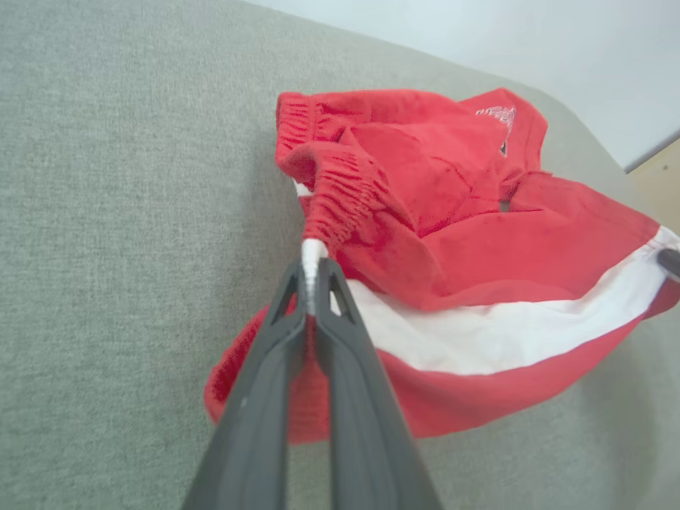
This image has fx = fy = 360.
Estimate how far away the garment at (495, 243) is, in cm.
22.7
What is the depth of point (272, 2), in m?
0.487
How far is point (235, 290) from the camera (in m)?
0.170
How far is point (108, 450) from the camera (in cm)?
12.7
